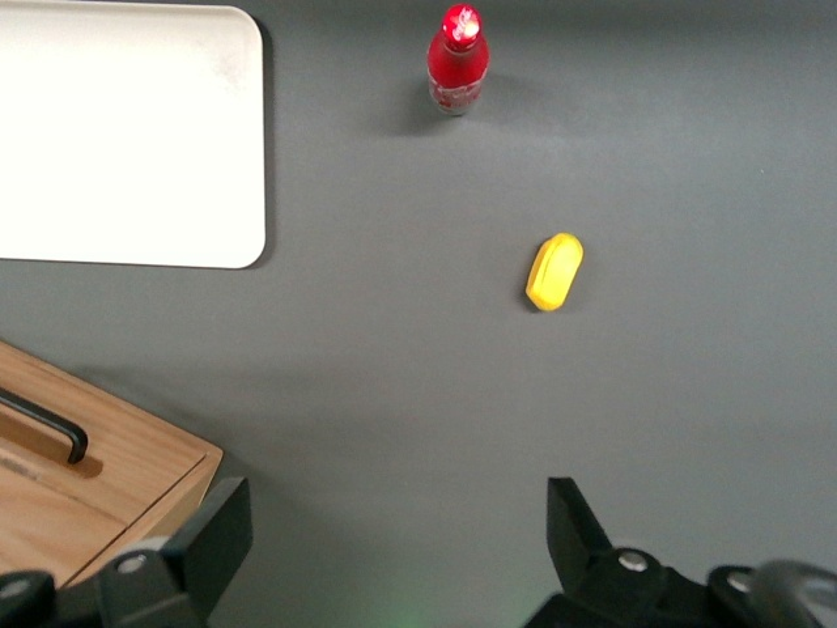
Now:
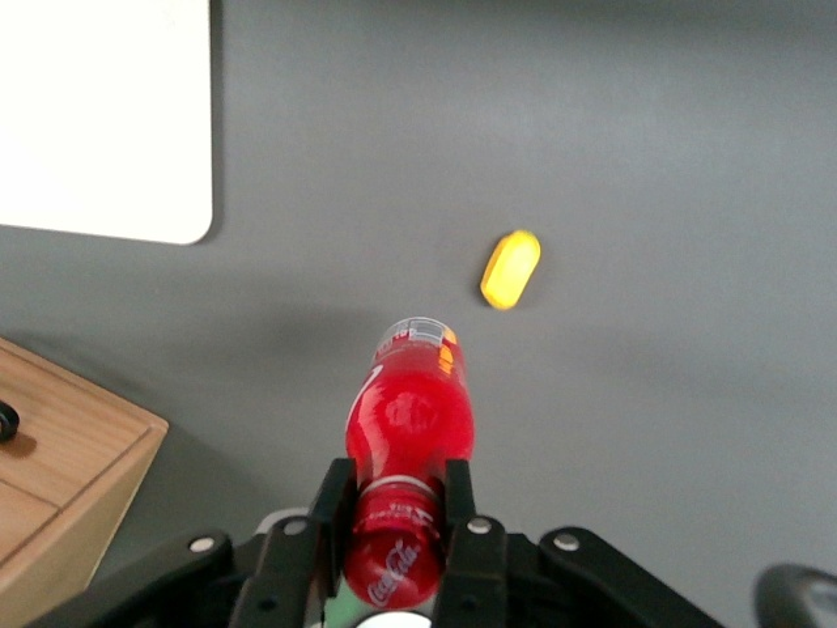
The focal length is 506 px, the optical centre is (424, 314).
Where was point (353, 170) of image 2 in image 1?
[397, 188]
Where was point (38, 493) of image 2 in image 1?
[107, 511]
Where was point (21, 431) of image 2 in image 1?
[89, 453]
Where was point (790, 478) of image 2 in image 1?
out of view
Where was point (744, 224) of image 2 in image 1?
[782, 212]
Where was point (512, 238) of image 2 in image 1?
[554, 240]
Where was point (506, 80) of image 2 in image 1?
[536, 94]
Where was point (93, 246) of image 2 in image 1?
[154, 277]
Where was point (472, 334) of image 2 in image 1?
[522, 340]
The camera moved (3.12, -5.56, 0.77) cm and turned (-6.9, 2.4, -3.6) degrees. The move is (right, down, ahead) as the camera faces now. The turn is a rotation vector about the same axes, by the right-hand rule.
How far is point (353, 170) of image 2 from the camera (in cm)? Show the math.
Same point in image 1: (397, 188)
Lens distortion: small
With the camera's turn undone = (397, 188) rotated by (6.9, -2.4, 3.6) degrees = (384, 118)
Disparity in y = 118 - 170 = -52 px
Pixels from centre = 118 - 314 = -196 px
Depth = (focal length · move down - pixels from centre · move ahead) / disparity = (506 · (-5.56) - (-196) · 0.77) / (-52) = (-2813.36 - (-150.92)) / (-52) = -2662.44 / (-52) = 51.2 cm
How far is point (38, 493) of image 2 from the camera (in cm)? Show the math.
Same point in image 1: (107, 511)
Lens distortion: small
With the camera's turn undone = (107, 511) rotated by (6.9, -2.4, 3.6) degrees = (79, 428)
Disparity in y = 428 - 493 = -65 px
Pixels from centre = 428 - 314 = 114 px
Depth = (focal length · move down - pixels from centre · move ahead) / disparity = (506 · (-5.56) - 114 · 0.77) / (-65) = (-2813.36 - 87.78) / (-65) = -2901.14 / (-65) = 44.6 cm
